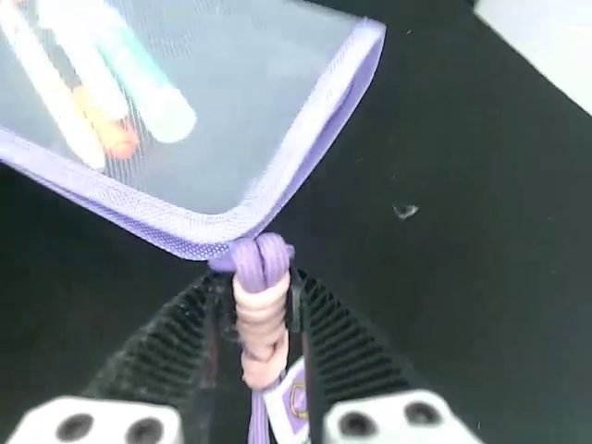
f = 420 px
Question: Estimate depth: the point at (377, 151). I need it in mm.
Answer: About 320 millimetres

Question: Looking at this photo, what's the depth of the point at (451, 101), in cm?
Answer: About 33.8 centimetres

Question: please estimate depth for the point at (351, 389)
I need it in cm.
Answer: About 8.7 centimetres

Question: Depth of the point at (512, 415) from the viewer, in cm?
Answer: About 36.6 centimetres

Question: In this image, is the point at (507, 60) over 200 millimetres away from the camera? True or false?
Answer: True

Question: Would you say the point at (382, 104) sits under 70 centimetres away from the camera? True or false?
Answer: True

